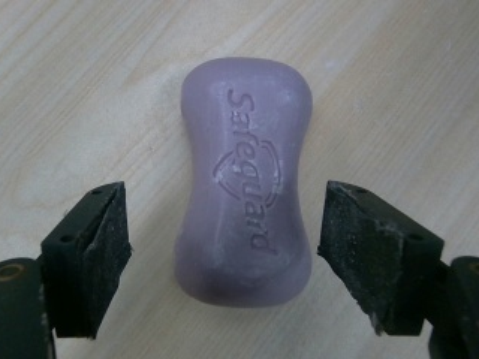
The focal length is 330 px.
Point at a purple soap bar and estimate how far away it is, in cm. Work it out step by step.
Location: (241, 250)
Edges: (243, 59), (243, 305)
Size in the image = 305 − 59 = 246 px
Real size ≈ 8.7 cm
Distance from the camera = focal length × real size ÷ size in the image = 330 × 8.7 ÷ 246 = 11.7 cm
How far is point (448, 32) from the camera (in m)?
0.159
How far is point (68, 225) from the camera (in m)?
0.072
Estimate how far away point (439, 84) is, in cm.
15.5
